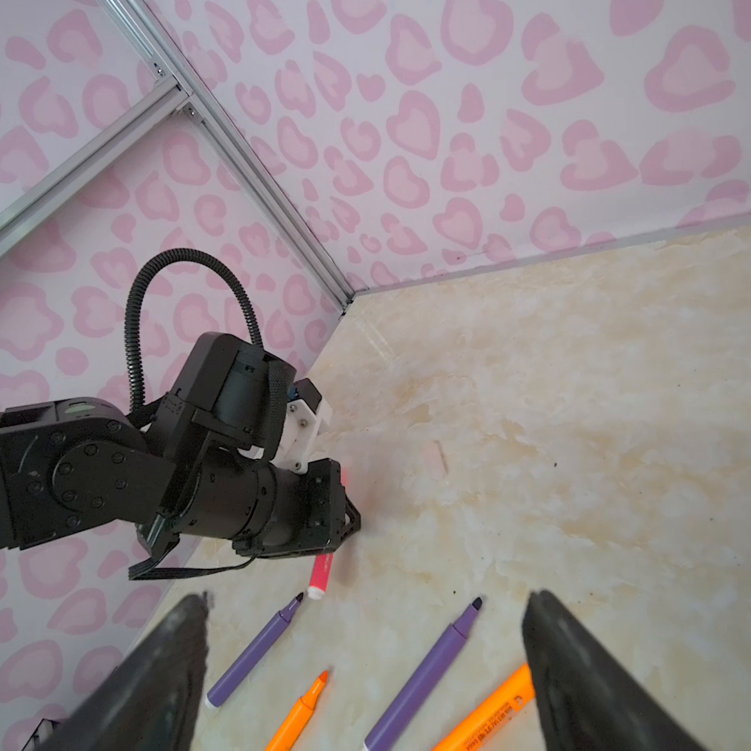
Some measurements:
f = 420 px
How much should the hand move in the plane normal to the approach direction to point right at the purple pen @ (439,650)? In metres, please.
Right: 0.056 m and down: 0.207 m

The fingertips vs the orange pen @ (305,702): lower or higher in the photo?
Higher

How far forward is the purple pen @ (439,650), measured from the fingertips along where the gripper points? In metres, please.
0.122 m

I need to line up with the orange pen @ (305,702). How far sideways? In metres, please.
Left: 0.043 m

